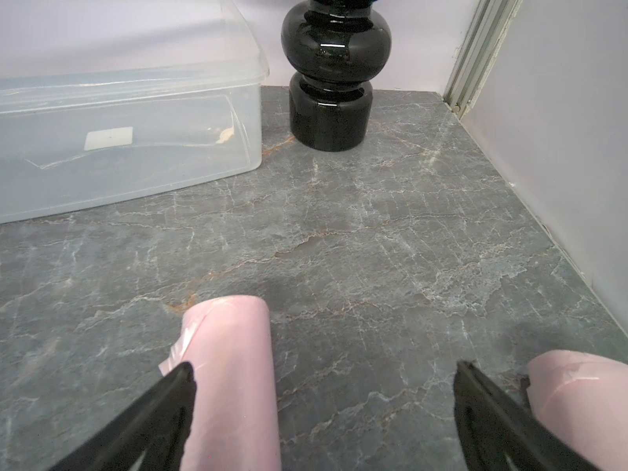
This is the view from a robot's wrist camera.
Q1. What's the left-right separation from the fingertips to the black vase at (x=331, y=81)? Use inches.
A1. Right: 0.3 in

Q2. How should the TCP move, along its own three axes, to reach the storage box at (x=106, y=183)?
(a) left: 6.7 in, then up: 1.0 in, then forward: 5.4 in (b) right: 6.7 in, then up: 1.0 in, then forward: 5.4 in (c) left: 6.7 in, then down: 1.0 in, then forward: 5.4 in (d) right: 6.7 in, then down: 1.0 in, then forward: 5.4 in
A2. a

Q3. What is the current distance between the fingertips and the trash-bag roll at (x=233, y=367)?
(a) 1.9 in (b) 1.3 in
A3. a

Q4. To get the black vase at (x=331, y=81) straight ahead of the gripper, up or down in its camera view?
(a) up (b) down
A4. a

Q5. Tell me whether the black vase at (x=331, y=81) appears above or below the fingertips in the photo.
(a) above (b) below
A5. a

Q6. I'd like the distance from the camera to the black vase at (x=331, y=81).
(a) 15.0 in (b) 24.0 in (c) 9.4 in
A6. c

